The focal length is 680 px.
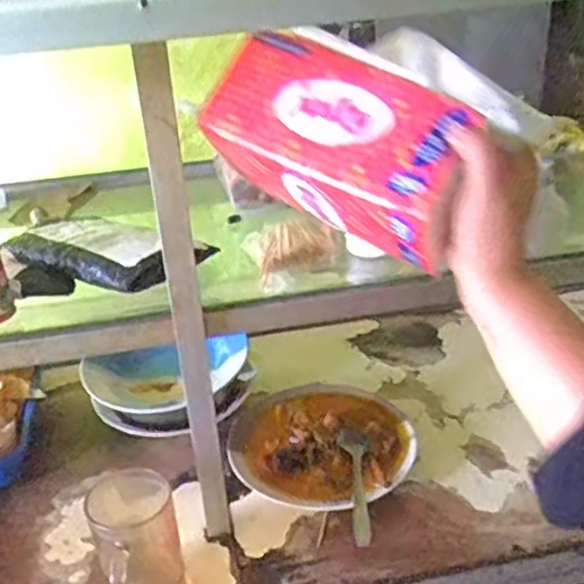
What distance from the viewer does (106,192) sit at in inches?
33.98

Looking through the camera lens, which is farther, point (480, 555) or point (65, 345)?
point (480, 555)

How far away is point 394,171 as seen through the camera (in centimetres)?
43.6

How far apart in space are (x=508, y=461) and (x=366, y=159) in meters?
0.446

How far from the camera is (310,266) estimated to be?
0.643 meters

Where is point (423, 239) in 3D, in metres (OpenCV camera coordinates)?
(0.084, -0.033, 0.443)

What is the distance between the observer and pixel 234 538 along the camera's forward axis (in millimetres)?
663

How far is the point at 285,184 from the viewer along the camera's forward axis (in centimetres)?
49.1

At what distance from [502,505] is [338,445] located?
7.01 inches

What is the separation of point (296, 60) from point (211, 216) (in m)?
0.439

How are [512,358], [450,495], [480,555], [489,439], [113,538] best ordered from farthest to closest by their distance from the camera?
1. [489,439]
2. [450,495]
3. [480,555]
4. [113,538]
5. [512,358]

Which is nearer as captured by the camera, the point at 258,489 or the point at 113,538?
the point at 113,538

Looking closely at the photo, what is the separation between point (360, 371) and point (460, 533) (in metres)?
0.296

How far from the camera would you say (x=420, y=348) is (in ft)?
3.111

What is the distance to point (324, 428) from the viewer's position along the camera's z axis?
29.01 inches

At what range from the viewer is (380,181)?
1.430ft

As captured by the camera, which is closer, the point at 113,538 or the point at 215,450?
the point at 113,538

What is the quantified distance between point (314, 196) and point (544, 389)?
20.0 cm

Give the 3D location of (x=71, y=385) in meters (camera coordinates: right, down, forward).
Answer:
(-0.296, 0.126, 0.895)

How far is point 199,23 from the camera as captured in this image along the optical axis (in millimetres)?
347

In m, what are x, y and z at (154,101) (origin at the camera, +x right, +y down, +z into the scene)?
(-0.094, -0.129, 0.474)

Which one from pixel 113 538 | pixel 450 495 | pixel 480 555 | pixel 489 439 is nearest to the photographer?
pixel 113 538

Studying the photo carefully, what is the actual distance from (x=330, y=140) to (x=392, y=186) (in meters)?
0.055
